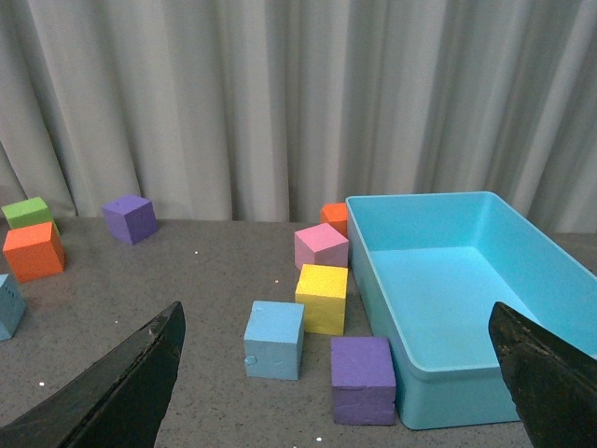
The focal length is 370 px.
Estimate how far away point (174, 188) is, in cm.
69.9
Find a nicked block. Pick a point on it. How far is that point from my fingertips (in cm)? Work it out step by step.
Where the fingertips would meet: at (328, 312), depth ~ 10.0 cm
Nicked block: at (364, 380), depth ~ 33.4 cm
Ahead = object depth - fingertip depth = 33.4 - 10.0 = 23.4 cm
Right of the fingertips ~ 5.1 cm
Down from the fingertips ~ 11.4 cm
Distance = sqrt(ahead**2 + right**2 + down**2) = sqrt(23.4**2 + 5.1**2 + 11.4**2) = 26.5 cm
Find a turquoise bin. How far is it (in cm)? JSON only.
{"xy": [436, 259], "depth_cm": 59.4}
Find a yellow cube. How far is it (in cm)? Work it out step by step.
Pixel: (322, 284)
Edge pixels: (318, 332), (323, 265)
Apparent size = sqrt((323 - 318)**2 + (332 - 265)**2) = 67 px
Actual size ~ 8.3 cm
Distance from the camera = focal length * actual size / apparent size = 370 * 8.3 / 67 = 45.8 cm
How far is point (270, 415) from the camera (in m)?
0.370
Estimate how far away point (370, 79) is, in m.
0.634
